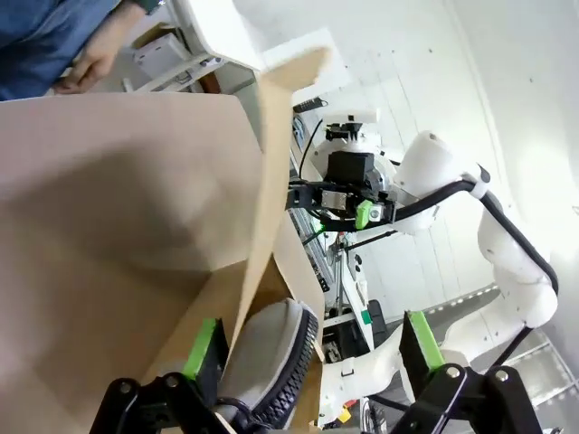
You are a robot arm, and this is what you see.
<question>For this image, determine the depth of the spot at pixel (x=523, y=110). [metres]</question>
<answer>2.285 metres, roughly.</answer>
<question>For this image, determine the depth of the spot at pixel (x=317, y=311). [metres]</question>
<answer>0.779 metres, roughly.</answer>
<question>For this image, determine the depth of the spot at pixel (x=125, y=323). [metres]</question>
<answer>0.238 metres, roughly.</answer>
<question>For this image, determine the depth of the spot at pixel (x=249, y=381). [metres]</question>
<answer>0.238 metres, roughly.</answer>
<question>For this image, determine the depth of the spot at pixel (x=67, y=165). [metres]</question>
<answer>0.227 metres, roughly.</answer>
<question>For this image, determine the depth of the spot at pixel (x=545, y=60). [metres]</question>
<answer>1.671 metres, roughly.</answer>
